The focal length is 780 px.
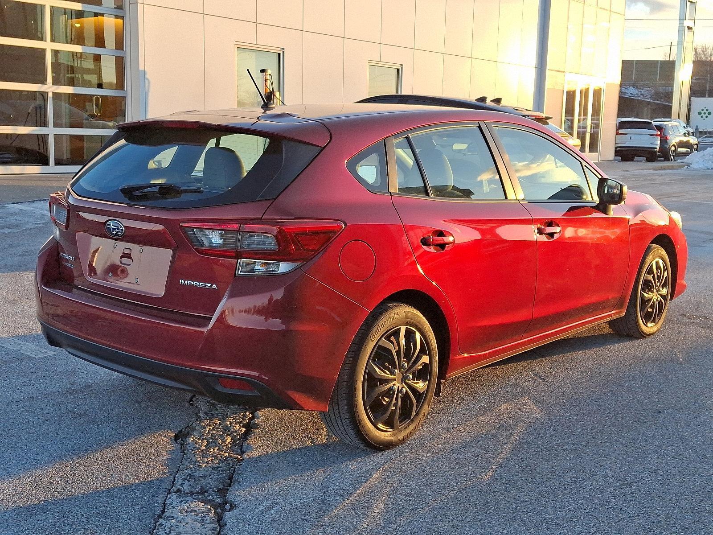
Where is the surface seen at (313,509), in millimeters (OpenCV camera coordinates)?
(-170, 945, 3031)

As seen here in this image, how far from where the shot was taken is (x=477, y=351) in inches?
160

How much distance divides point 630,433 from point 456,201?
1.45m

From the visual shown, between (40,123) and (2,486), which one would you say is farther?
(40,123)

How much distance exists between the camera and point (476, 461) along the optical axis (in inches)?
138

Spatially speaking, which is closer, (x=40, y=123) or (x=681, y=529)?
(x=681, y=529)

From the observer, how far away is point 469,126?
4.18m

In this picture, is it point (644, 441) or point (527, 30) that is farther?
point (527, 30)

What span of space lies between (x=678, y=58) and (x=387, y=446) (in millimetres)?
55541

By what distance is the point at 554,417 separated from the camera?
13.4ft

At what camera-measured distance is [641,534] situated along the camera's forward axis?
2895mm

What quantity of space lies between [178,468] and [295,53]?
14349 mm

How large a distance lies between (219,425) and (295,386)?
83 centimetres

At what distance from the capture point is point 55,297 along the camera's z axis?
11.8ft

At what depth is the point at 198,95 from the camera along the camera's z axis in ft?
48.6

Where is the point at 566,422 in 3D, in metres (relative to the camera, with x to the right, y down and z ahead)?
(1.08, 0.80, 4.00)

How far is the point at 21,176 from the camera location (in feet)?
44.8

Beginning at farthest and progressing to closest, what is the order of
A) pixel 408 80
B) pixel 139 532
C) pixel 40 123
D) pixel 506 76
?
pixel 506 76 → pixel 408 80 → pixel 40 123 → pixel 139 532

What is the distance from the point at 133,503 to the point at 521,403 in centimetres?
218

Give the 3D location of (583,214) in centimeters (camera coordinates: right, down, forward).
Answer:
(136, -32, 466)

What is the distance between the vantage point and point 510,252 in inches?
160

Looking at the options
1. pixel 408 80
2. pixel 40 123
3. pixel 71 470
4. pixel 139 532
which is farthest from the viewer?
pixel 408 80

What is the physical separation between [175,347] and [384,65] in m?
16.8
